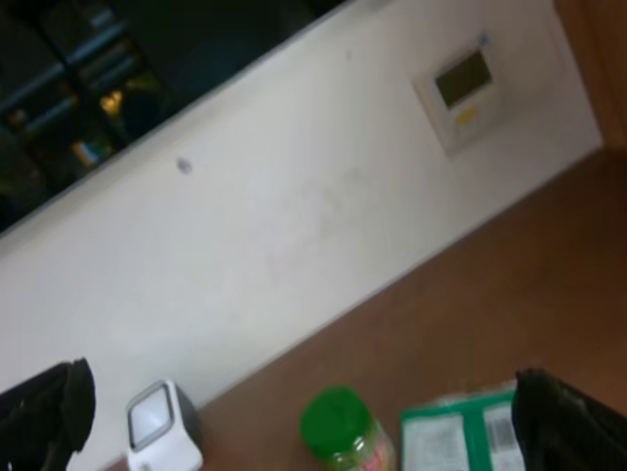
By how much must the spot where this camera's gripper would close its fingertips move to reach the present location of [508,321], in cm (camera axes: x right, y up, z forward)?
(23.4, -6.6, 41.4)

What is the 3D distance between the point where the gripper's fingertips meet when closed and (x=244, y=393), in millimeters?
615

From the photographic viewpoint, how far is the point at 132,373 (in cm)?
66.3

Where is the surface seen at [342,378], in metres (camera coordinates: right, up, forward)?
(0.039, -0.193, 0.574)

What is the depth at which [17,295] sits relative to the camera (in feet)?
1.963

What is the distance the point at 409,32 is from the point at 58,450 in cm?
65.3

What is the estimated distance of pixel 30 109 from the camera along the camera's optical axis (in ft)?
1.775

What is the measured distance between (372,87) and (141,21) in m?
0.328

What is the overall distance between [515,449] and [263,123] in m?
0.481

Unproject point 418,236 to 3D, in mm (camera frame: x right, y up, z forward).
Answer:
(169, -1, 697)

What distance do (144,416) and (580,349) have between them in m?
0.559

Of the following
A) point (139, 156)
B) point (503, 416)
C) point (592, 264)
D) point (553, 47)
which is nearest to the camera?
point (503, 416)

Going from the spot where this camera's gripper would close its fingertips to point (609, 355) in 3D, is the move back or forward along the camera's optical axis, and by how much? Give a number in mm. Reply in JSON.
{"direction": "forward", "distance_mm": 315}

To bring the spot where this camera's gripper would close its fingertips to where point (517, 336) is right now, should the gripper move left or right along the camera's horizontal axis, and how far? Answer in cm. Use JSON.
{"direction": "right", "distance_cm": 23.2}

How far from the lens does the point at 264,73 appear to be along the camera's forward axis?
58.7 centimetres

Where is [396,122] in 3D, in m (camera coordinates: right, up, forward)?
(0.123, 0.169, 0.640)

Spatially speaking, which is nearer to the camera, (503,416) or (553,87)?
(503,416)

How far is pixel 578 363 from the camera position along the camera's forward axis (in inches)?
16.53

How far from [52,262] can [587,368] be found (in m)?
0.669

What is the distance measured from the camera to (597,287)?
48.3 cm

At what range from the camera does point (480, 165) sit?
68.5 centimetres

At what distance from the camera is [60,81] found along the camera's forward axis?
0.540 meters

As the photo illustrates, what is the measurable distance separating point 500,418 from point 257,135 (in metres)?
0.452

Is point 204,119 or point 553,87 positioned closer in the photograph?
point 204,119

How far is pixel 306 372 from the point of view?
2.060ft

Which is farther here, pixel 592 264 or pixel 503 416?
pixel 592 264

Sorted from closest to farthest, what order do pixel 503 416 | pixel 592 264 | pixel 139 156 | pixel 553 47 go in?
pixel 503 416, pixel 592 264, pixel 139 156, pixel 553 47
